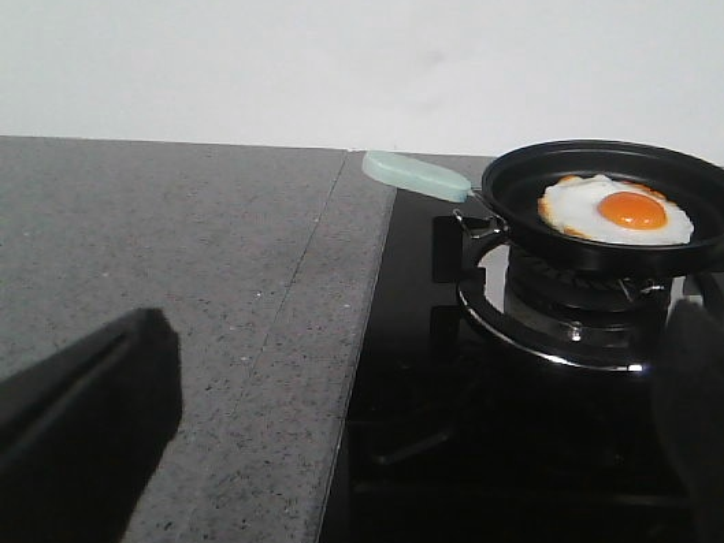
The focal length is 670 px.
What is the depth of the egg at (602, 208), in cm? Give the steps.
Actual size ≈ 9.4 cm
Edges: (541, 198), (691, 223)
Size in the image = √((691 − 541)² + (223 − 198)²) = 152 px
Distance from the camera = focal length × actual size ÷ size in the image = 670 × 9.4 ÷ 152 = 41.4 cm
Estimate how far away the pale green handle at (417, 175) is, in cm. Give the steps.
Actual size ≈ 6.4 cm
Edges: (362, 161), (471, 190)
Size in the image = √((471 − 362)² + (190 − 161)²) = 113 px
Distance from the camera = focal length × actual size ÷ size in the image = 670 × 6.4 ÷ 113 = 37.9 cm
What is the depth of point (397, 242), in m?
0.536
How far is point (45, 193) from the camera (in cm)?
60.4
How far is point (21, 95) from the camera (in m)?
0.705
